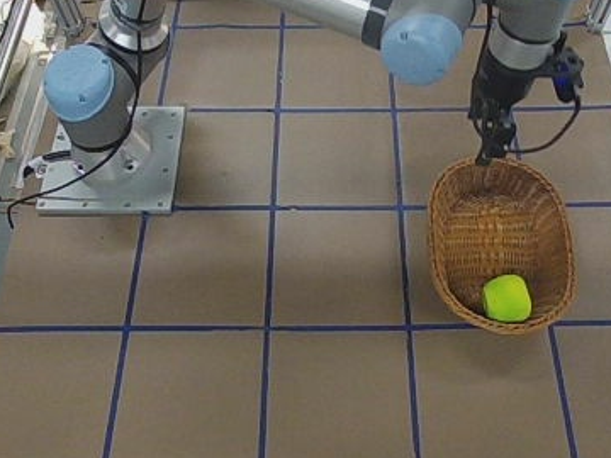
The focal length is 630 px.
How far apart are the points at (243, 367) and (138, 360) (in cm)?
17.5
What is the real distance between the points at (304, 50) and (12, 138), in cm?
142.8
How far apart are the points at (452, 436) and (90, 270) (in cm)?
68.3
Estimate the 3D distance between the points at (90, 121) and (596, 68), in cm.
103.3
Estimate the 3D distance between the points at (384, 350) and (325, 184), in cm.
35.0
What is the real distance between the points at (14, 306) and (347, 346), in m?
0.580
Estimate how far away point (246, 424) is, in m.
0.984
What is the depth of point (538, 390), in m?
1.007
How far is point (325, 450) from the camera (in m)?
0.966
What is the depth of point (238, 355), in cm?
104.2
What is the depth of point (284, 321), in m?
1.071
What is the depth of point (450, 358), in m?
1.034
